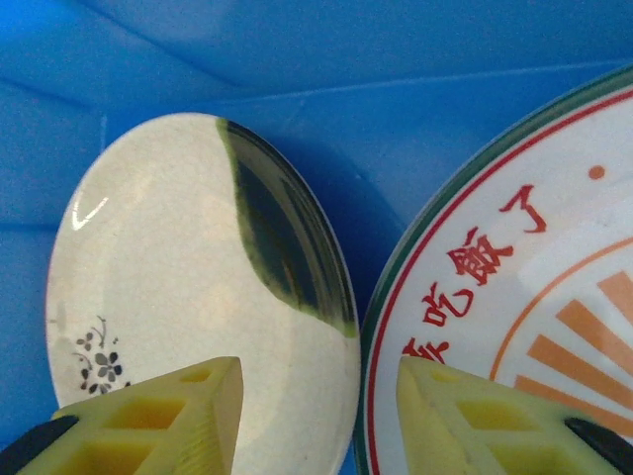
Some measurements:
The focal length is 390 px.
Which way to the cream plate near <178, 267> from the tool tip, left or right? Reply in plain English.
Confirmed: left.
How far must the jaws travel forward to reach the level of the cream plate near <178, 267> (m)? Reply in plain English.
0.057 m along the approach axis.
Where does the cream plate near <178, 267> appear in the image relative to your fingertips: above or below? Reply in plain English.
In the image, the cream plate near <178, 267> is above the fingertips.
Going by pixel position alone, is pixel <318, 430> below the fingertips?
Yes.
